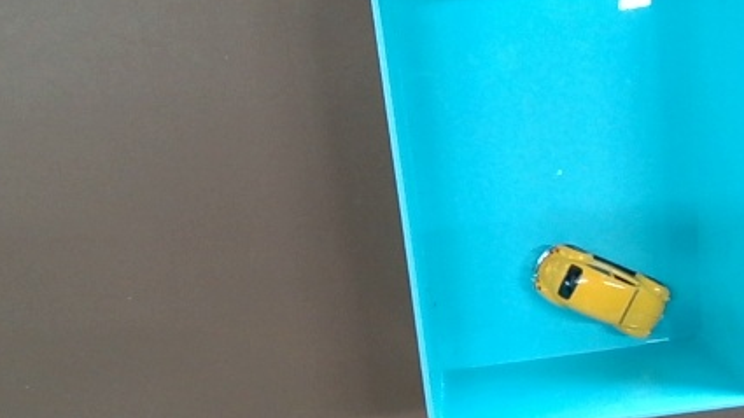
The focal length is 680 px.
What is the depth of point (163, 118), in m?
0.507
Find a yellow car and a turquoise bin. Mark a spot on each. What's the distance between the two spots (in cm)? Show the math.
Yellow car: pixel (580, 280), depth ≈ 51.0 cm
Turquoise bin: pixel (580, 70), depth ≈ 50.8 cm
Gap in the image plane ≈ 15.8 cm
Depth gap = 51.0 − 50.8 = 0.2 cm
Distance = √(gap in the image plane² + depth gap²) = √(15.8² + 0.2²) = 15.8 cm
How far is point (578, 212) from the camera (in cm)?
53.1
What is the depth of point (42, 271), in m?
0.527
